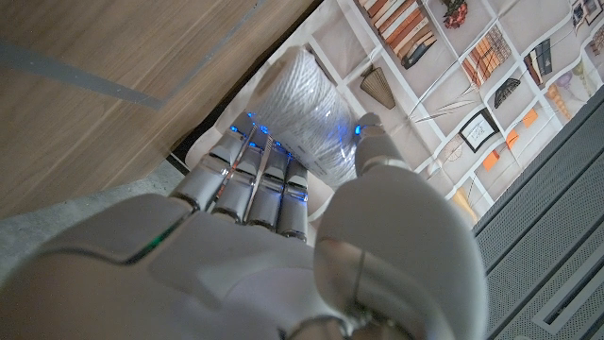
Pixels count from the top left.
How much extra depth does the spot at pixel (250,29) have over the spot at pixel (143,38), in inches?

Approx. 7.1 inches.

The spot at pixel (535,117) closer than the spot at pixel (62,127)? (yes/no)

No.

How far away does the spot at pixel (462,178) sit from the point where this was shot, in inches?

Approx. 28.1 inches.

